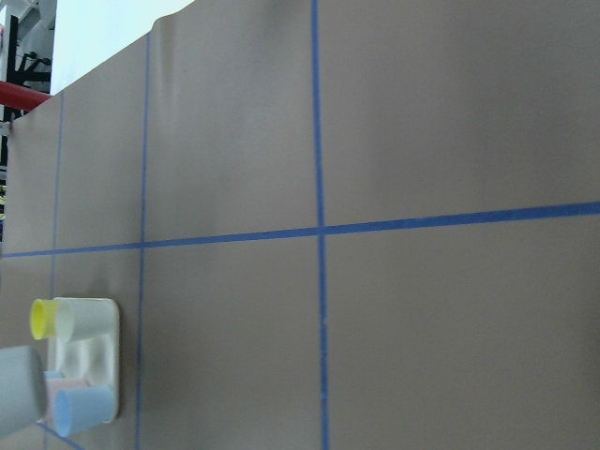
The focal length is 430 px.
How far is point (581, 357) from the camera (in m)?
0.343
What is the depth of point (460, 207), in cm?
41.3
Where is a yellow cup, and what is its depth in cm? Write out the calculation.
Position in the image: (42, 314)
Opposite edges: (41, 338), (45, 300)
Apparent size = √((45 - 41)² + (338 - 300)²) = 38 px
True size ≈ 6.4 cm
Depth = focal length · true size / apparent size = 430 · 6.4 / 38 = 72.4 cm
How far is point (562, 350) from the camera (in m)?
0.353
